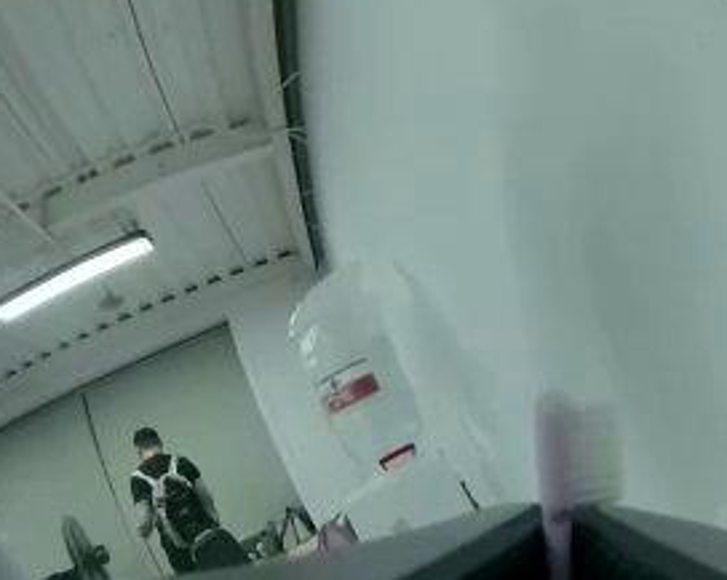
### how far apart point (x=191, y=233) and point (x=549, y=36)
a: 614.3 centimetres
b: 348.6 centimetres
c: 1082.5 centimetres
b

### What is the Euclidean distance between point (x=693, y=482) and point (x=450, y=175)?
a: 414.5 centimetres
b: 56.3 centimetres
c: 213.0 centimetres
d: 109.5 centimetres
b

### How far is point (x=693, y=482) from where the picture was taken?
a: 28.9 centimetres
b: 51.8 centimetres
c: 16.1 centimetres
a

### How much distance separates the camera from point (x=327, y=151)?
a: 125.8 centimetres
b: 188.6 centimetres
b

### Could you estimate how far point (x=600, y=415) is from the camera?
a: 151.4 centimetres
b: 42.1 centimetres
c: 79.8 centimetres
b

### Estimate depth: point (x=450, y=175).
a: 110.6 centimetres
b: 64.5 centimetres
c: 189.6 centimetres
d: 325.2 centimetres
b

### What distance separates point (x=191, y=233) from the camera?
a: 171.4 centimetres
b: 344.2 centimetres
b

